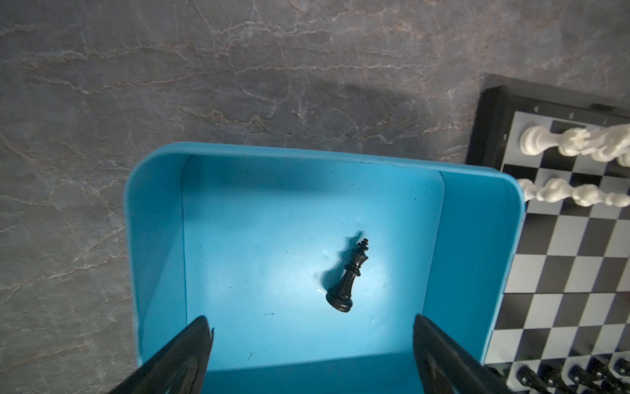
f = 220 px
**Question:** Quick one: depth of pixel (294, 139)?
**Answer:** 6 inches

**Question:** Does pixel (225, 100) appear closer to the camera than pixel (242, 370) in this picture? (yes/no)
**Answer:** yes

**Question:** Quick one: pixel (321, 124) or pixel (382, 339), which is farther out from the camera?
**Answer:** pixel (382, 339)

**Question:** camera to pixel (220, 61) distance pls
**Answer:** 5 inches

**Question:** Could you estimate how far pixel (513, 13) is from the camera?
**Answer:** 6 inches

